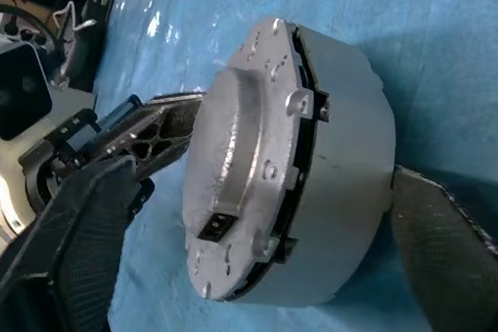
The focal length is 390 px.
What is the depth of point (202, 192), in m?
0.116
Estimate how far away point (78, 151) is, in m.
0.181
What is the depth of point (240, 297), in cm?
10.5
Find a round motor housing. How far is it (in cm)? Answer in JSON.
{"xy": [291, 151], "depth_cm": 8.6}
